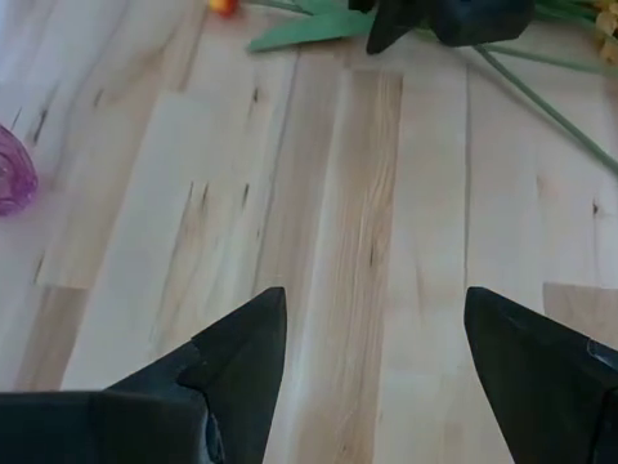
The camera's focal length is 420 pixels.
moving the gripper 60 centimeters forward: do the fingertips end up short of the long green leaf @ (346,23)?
nope
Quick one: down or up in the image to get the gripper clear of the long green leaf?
down
